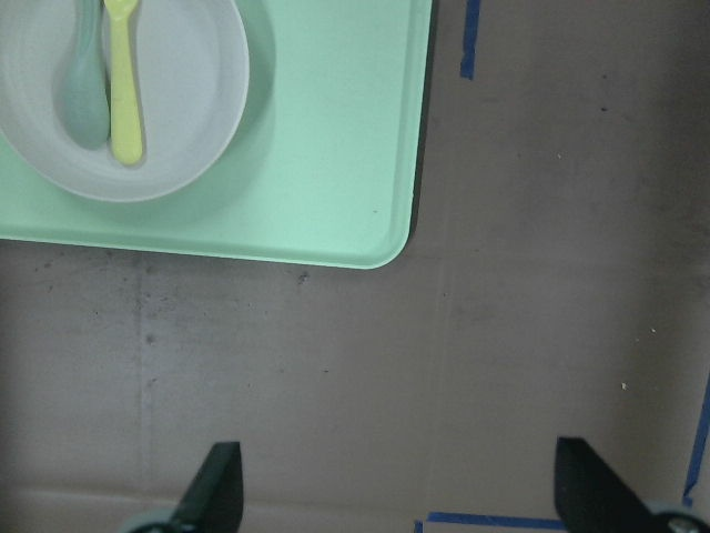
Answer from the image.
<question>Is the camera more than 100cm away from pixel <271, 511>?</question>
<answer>nope</answer>
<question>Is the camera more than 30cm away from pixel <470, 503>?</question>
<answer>yep</answer>
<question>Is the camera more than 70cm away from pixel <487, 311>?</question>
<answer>nope</answer>
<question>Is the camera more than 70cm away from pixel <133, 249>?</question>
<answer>nope</answer>
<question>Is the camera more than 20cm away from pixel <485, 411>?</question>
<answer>yep</answer>
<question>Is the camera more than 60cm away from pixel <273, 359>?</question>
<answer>nope</answer>
